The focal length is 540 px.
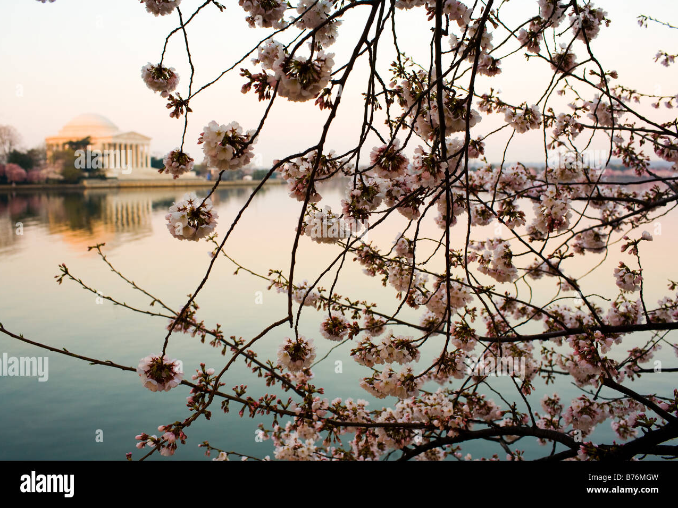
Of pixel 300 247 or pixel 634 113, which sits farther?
pixel 300 247

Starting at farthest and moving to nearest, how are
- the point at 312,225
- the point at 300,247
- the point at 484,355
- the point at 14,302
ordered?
the point at 300,247, the point at 14,302, the point at 484,355, the point at 312,225

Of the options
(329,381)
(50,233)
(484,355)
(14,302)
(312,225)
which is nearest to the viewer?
(312,225)

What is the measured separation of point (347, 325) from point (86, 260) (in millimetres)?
13971

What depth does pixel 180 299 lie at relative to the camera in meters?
10.1

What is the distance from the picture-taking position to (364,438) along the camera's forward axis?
3.70m

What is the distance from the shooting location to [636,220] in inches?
171

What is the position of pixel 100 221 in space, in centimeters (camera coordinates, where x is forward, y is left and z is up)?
(2540, 1113, 150)

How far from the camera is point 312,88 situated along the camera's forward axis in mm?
1406

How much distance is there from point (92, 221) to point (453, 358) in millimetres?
26133

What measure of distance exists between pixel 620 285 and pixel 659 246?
1199cm

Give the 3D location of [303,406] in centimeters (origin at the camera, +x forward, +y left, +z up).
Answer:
(265, 17, -75)

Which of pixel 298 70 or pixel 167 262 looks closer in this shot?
pixel 298 70

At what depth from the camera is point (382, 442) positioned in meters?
3.67

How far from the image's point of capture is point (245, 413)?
6.12m

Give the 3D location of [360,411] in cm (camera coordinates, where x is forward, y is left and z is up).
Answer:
(367, -14, -106)

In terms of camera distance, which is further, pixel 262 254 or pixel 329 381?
pixel 262 254

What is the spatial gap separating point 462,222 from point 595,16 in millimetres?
12574

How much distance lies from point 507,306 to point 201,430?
363cm

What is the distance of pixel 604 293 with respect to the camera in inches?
340

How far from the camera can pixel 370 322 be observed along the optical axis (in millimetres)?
3254

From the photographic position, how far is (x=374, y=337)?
362 cm

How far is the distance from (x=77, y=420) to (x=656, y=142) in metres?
6.28
